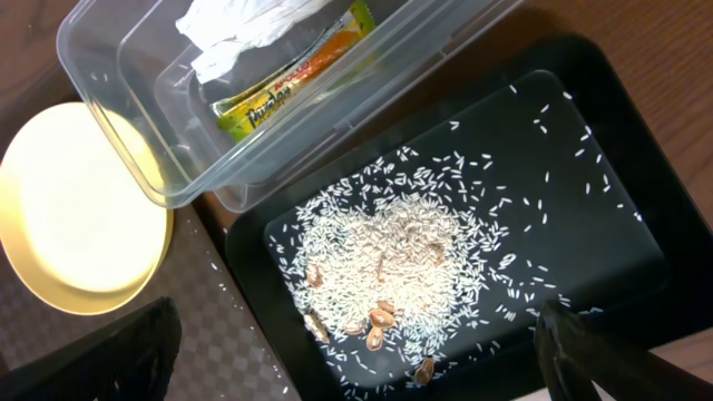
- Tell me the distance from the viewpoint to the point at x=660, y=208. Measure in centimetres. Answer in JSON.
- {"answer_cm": 21.9}
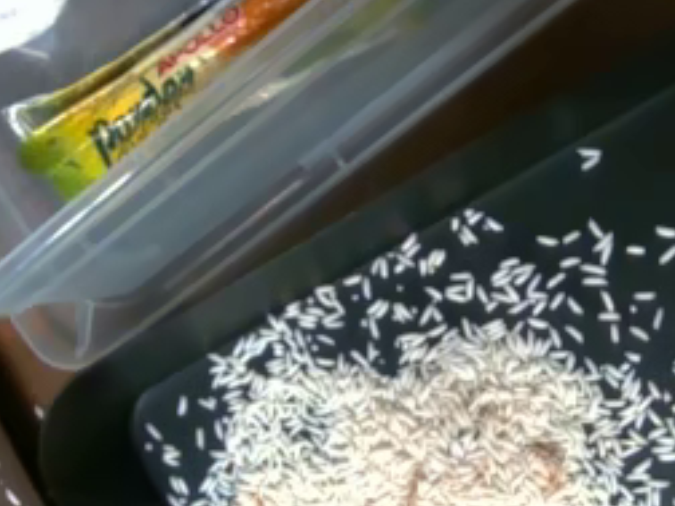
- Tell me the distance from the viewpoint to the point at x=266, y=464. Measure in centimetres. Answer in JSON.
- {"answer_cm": 27.9}
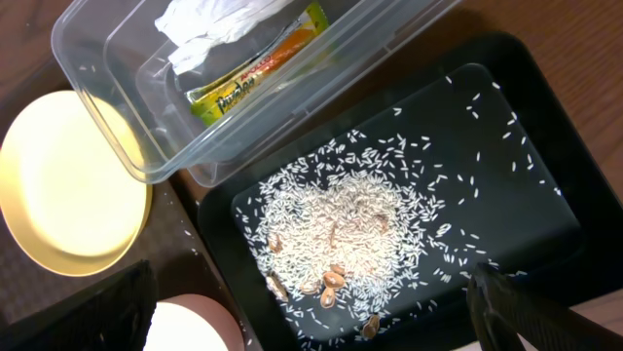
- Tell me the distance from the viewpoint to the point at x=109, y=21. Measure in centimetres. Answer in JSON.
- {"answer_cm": 22.5}
